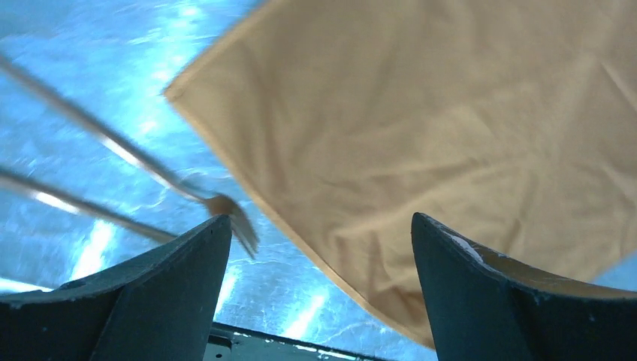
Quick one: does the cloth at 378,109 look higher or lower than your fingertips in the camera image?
higher
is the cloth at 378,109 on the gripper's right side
yep
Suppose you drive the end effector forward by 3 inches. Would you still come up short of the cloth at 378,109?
yep
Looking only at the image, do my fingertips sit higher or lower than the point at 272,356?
higher
